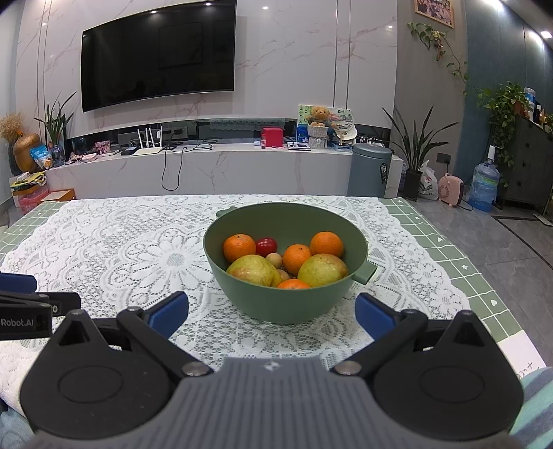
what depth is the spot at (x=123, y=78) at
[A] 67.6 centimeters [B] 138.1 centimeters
B
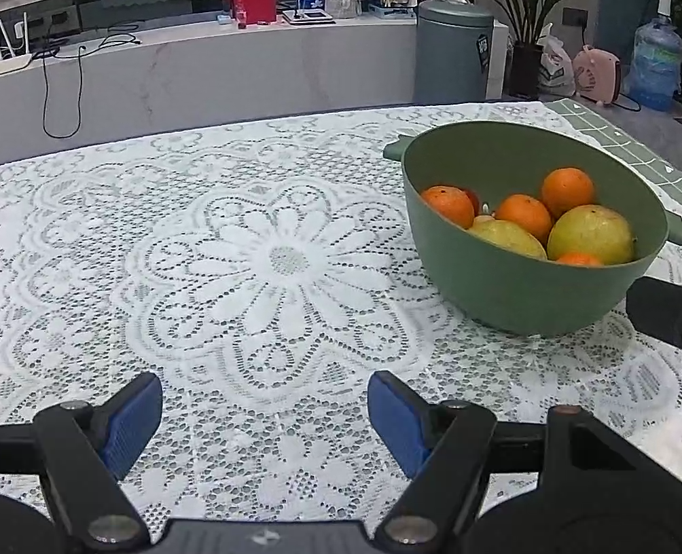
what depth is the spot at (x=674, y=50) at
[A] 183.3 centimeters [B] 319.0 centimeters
A
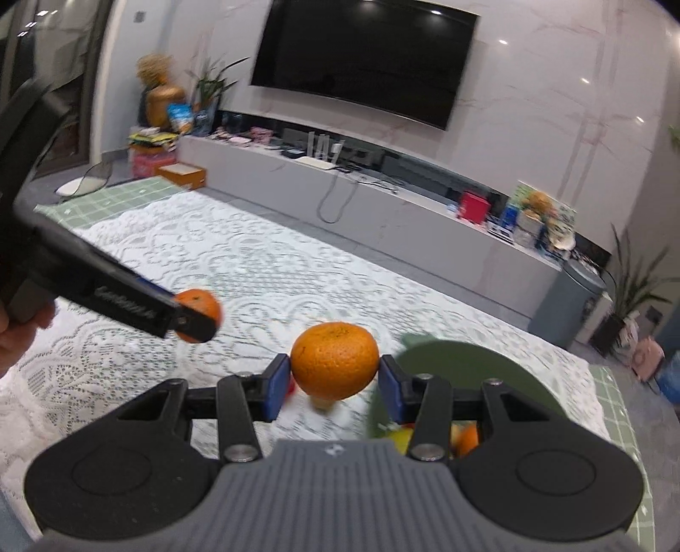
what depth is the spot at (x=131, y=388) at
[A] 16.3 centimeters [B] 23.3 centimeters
B
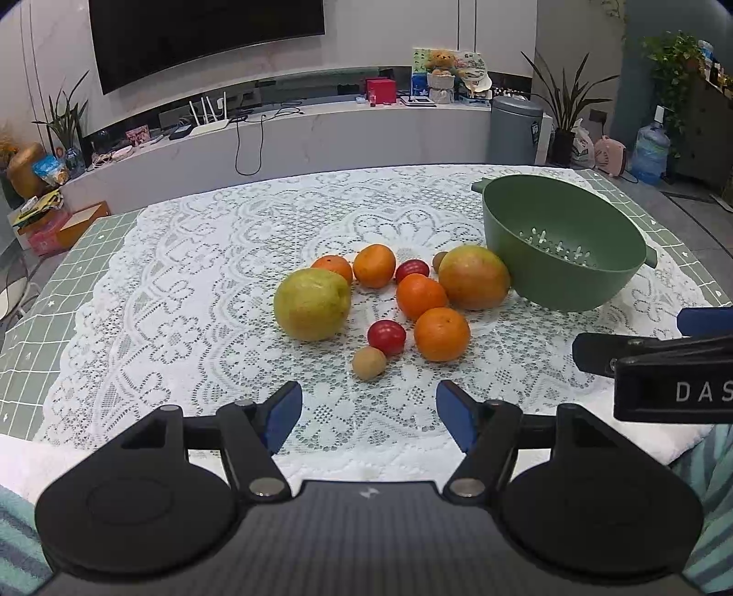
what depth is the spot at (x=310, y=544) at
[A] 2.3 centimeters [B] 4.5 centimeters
B
